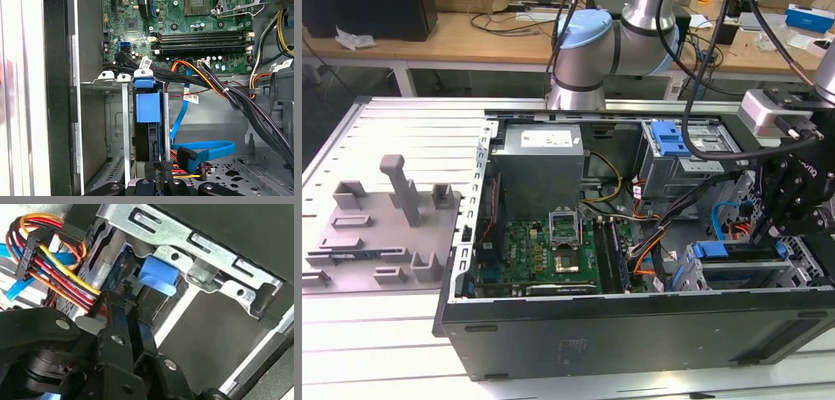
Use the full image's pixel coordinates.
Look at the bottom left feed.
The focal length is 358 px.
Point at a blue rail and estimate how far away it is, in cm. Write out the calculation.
Pixel: (157, 272)
Opposite edges: (141, 267), (176, 284)
Apparent size = √((176 - 141)² + (284 - 267)²) = 39 px
True size ≈ 1.7 cm
Distance from the camera = focal length · true size / apparent size = 358 · 1.7 / 39 = 15.6 cm
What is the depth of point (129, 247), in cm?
15.7
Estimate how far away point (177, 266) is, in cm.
15.1
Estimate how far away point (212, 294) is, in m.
0.248
